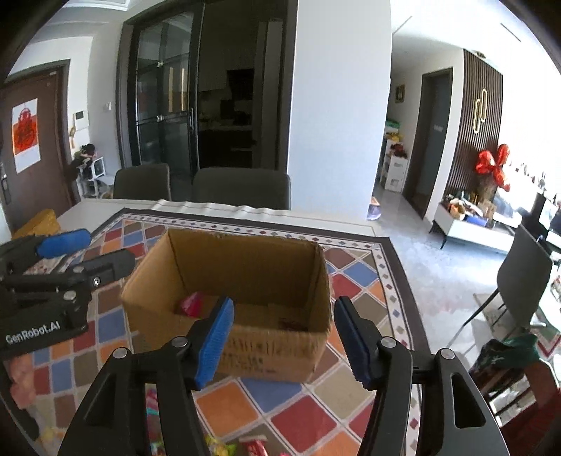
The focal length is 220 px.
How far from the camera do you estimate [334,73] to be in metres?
0.979

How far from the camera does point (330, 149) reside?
1.265 m

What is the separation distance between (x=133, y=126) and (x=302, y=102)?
1492 mm

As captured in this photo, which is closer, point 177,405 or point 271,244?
point 177,405

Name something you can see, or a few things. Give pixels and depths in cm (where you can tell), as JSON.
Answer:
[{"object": "open cardboard box", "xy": [267, 347], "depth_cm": 18.6}, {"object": "dark striped packet", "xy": [291, 323], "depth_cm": 33.6}, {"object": "dark chair", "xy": [522, 281]}, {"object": "red snack packet", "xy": [192, 304], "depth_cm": 31.3}]

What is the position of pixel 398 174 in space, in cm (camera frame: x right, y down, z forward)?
(187.3, -109.8, 305.2)

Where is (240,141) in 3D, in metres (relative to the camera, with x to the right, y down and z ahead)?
(-0.685, -1.598, 3.128)

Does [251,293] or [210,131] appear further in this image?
[210,131]

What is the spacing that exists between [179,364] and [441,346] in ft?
5.161

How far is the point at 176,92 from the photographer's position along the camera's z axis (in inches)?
49.16

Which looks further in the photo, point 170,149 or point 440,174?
point 440,174

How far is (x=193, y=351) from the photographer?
7.2cm

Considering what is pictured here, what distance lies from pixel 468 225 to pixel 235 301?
236.4 centimetres

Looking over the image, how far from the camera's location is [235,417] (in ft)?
0.692

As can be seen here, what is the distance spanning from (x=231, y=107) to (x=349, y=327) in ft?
12.576

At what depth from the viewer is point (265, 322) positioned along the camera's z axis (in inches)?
13.32

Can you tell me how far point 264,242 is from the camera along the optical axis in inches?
11.61

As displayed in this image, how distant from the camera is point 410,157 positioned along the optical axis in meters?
2.765
